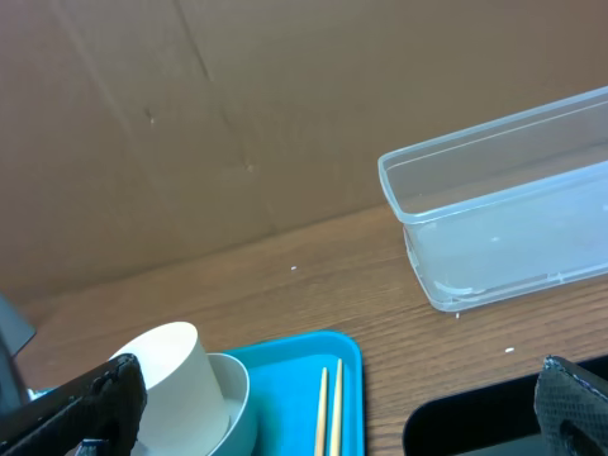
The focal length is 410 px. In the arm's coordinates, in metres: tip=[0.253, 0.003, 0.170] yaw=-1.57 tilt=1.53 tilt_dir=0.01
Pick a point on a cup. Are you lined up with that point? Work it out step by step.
Cup: pixel (185, 416)
Spot straight below the gripper: below the picture
Offset right in the picture ≈ -0.150 m
Offset up in the picture ≈ 0.119 m
Picture right, in the arm's axes = (cos(yaw), sin(yaw)) = (cos(-1.57), sin(-1.57)) = (0.001, -1.000)
Picture up, in the arm's axes = (-sin(yaw), cos(yaw)) = (1.000, 0.001)
Move = offset right × picture right + offset up × picture up = -0.150 × (0.001, -1.000) + 0.119 × (1.000, 0.001) = (0.119, 0.150) m
Goal = tip + move = (0.253, 0.003) + (0.119, 0.150) = (0.372, 0.153) m
Length of the move = √(0.119² + 0.150²) = 0.191 m
Lined up (within 0.02 m)? 0.191 ≥ 0.02, so no
